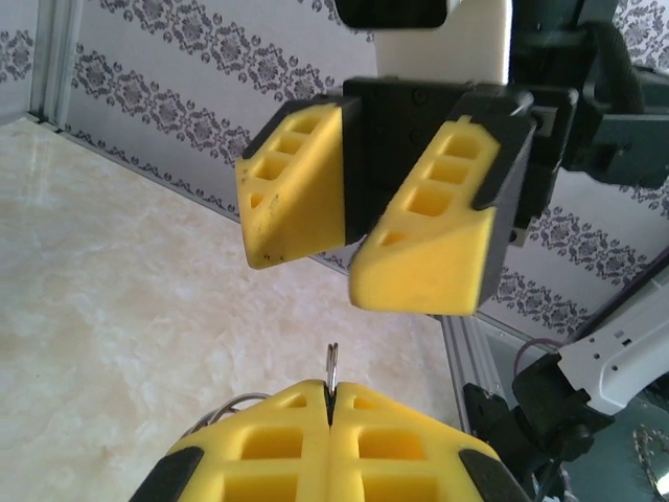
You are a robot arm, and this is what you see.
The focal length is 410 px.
Is it more than 20 inches from the camera to point (640,407)? Return JSON.
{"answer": true}

Is it more than 7 inches from the camera to point (211,383)? Return JSON.
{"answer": true}

Is it more than 20 inches from the camera to point (524,70)? Return JSON.
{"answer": false}

Is it more than 7 inches from the camera to point (150,452)? Return JSON.
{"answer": true}

Is it more than 9.4 inches from the camera to point (313,72)? Return JSON.
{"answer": true}

Is it more than 37 inches from the camera to point (344,375)? Return JSON.
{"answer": false}

